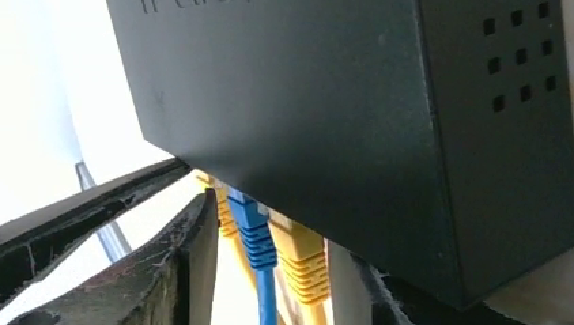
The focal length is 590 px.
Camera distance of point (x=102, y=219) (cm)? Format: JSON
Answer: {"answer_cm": 16.8}
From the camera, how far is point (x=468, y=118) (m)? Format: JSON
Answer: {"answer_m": 0.073}
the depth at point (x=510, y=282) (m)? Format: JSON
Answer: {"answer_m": 0.081}
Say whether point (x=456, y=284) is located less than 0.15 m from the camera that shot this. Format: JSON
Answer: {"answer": true}
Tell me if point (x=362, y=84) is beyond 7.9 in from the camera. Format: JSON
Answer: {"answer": false}
